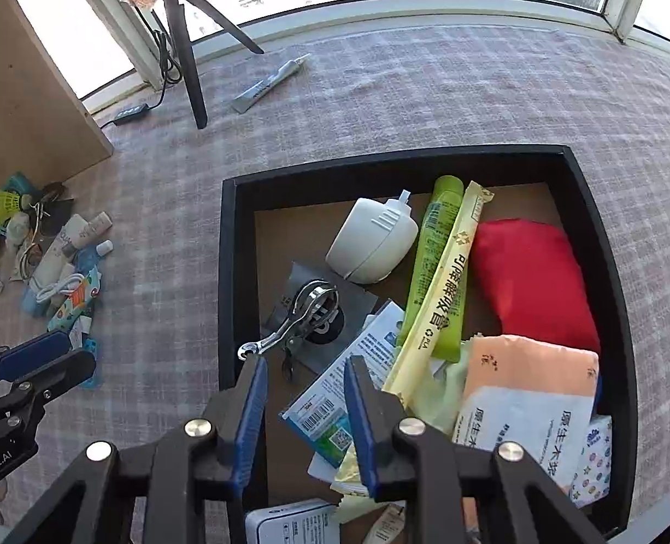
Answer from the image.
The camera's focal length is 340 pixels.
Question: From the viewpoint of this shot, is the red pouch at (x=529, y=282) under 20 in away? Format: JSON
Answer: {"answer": true}

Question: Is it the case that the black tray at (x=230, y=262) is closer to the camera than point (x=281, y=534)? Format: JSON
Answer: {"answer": false}

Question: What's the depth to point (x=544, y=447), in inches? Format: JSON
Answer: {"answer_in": 5.3}

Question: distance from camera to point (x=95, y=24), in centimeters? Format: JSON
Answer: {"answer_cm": 30.7}

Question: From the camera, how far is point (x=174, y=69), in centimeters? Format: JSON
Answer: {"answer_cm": 33.2}

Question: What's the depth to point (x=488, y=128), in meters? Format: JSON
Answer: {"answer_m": 0.315}

